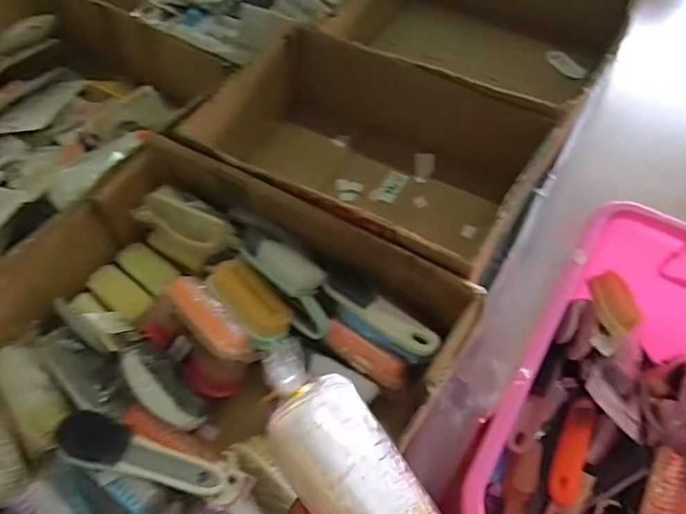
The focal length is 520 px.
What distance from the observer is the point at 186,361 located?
24.32 inches

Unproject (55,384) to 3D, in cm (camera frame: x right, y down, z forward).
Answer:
(-34.4, 15.2, 61.8)

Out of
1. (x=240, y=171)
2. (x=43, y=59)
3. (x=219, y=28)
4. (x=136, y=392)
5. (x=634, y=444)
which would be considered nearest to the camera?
(x=136, y=392)

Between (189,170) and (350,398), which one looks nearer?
(350,398)

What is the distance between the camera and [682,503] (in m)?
0.72

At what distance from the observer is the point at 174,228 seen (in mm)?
699

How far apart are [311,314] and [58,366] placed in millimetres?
318

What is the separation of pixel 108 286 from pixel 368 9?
662mm

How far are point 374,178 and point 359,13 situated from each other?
317 mm

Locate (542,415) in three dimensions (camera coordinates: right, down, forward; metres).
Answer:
(0.287, 0.229, 0.744)

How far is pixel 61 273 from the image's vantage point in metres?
0.66

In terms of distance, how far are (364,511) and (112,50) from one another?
92.4 centimetres

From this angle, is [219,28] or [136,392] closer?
[136,392]

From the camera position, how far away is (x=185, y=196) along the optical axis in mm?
721

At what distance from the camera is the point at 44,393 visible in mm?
605

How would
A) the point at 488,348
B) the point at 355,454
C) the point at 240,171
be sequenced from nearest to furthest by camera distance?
the point at 355,454, the point at 240,171, the point at 488,348

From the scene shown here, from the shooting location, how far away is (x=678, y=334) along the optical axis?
0.86 m

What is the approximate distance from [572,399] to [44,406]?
0.73 metres

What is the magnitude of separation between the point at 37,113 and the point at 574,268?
85.1 cm

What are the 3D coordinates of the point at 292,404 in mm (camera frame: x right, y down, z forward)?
(-31, 90, 315)

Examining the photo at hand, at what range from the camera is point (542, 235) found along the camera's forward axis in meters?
1.18

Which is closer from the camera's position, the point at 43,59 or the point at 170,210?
the point at 170,210

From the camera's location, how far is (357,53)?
81.6 cm
